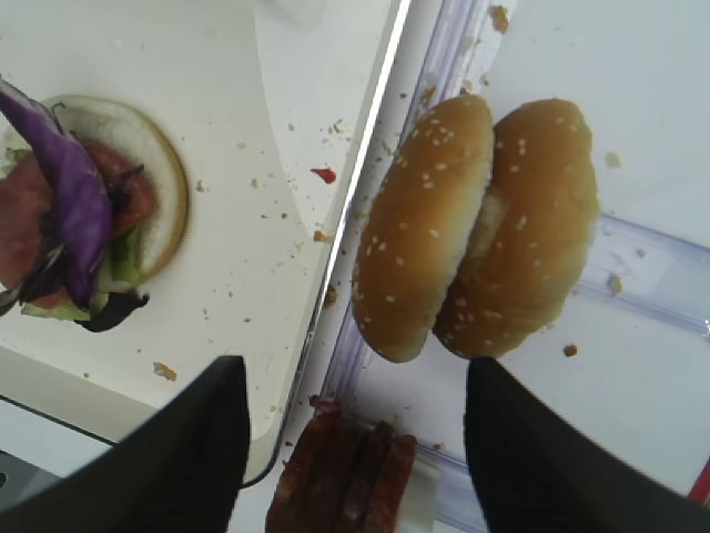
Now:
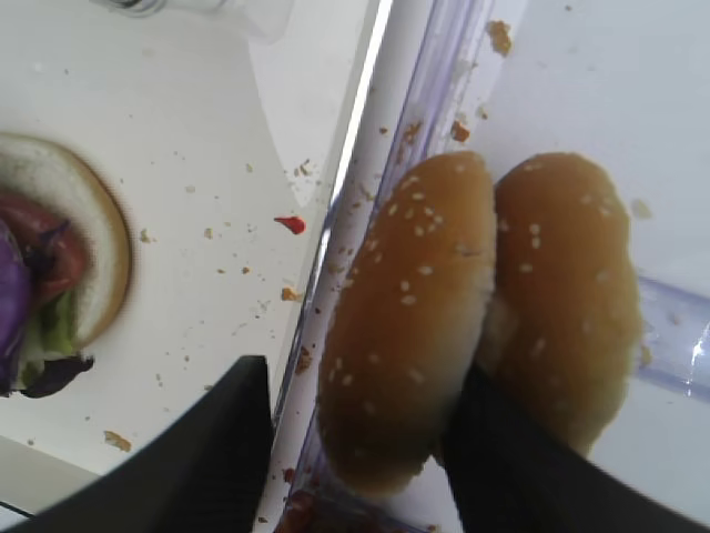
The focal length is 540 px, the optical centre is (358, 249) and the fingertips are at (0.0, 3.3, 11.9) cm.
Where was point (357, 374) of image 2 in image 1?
[389, 241]
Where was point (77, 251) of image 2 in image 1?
[147, 192]
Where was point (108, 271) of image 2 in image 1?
[171, 212]
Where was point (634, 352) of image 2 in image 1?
[593, 225]
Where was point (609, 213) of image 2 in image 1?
[576, 129]
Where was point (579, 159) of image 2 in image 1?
[559, 100]
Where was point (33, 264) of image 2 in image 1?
[114, 199]
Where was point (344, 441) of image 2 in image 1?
[381, 291]
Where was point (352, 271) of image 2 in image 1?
[383, 184]
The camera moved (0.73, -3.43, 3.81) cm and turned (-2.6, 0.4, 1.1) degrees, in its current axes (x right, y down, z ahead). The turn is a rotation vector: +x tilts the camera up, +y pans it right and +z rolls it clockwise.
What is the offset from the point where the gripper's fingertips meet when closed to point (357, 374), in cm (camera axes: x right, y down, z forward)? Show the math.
Match in image 1: (389, 241)
Lens distortion: small
Corrected for the turn = (389, 241) rotated by (2.6, -0.4, -1.1) degrees = (385, 216)
Parallax in y = 216 − 374 = -158 px
Pixels from centre = 216 − 249 = -33 px
Depth = (focal length × move down − pixels from centre × move ahead) / parallax = (540 × (-3.43) − (-33) × 3.81) / (-158) = (-1852.2 − (-125.73)) / (-158) = -1726.47 / (-158) = 10.9 cm
Right of the camera = (x − centre x) × depth / focal length = (357 − 358) × 10.9 / 540 = 0.0 cm
Down from the camera = (y − centre y) × depth / focal length = (374 − 249) × 10.9 / 540 = 2.5 cm
From the fingertips = (right, down, depth) − fingertips = (0.0, 2.5, 10.9) − (0.0, 3.3, 11.9) = (0.0, -0.8, -1.0) cm
Would the fingertips close on that exact spot? maybe
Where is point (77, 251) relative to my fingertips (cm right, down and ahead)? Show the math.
Match in image 1: (147, 192)
Lens distortion: small
Corrected for the turn = (147, 192) rotated by (2.6, -0.4, -1.1) degrees = (140, 171)
Parallax in y = 171 − 251 = -80 px
Pixels from centre = 171 − 249 = -78 px
Depth = (focal length × move down − pixels from centre × move ahead) / parallax = (540 × (-3.43) − (-78) × 3.81) / (-80) = (-1852.2 − (-297.18)) / (-80) = -1555.02 / (-80) = 19.4 cm
Right of the camera = (x − centre x) × depth / focal length = (77 − 358) × 19.4 / 540 = -10.1 cm
Down from the camera = (y − centre y) × depth / focal length = (251 − 249) × 19.4 / 540 = 0.1 cm
From the fingertips = (right, down, depth) − fingertips = (-10.1, 0.1, 19.4) − (0.0, 3.3, 11.9) = (-10.1, -3.2, 7.5) cm
Would the fingertips close on that exact spot? no
